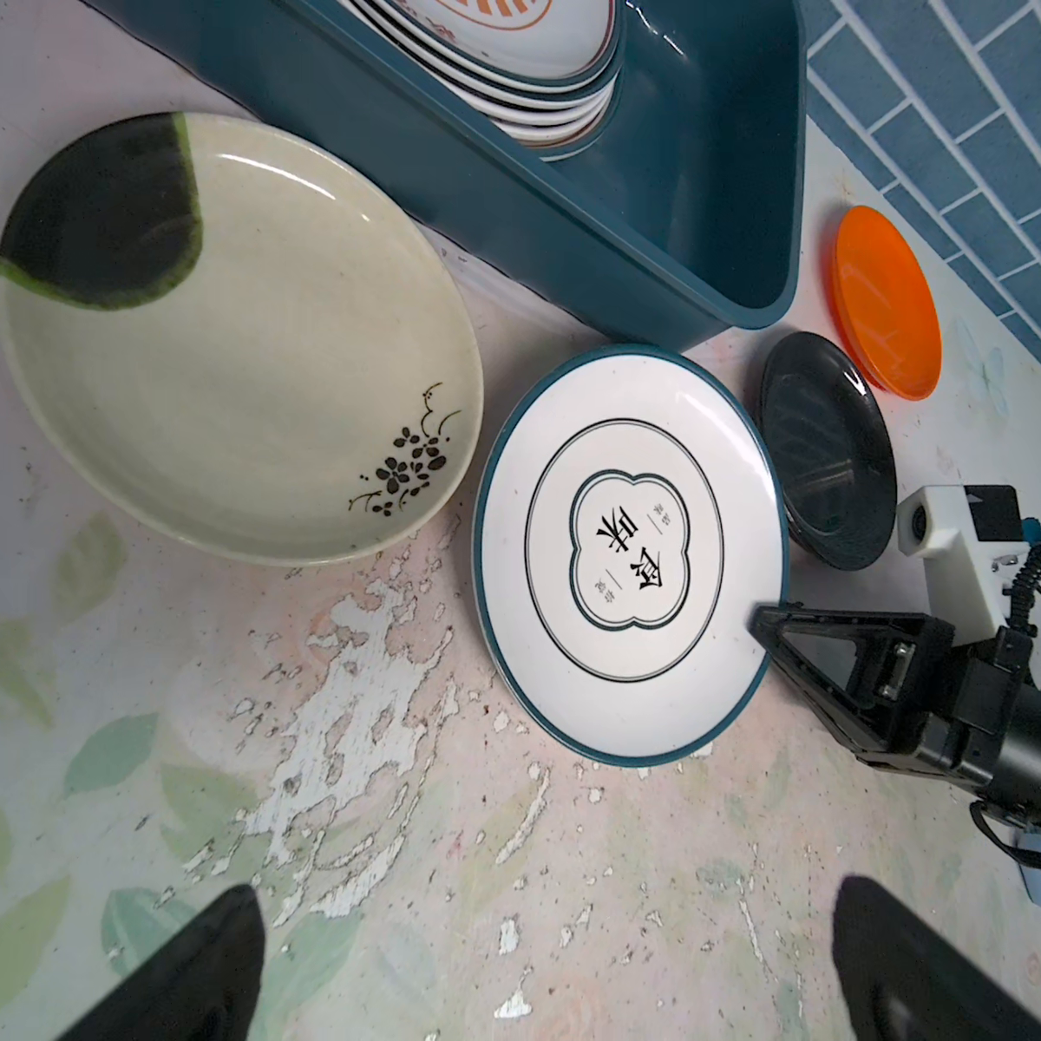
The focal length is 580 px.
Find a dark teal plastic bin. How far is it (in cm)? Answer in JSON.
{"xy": [657, 211], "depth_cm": 34.5}
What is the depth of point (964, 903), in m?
0.422
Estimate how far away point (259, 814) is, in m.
0.195
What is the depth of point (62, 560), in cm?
17.7
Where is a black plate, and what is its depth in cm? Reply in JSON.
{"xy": [820, 414], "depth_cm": 40.2}
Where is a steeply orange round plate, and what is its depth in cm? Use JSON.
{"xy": [877, 284], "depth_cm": 48.8}
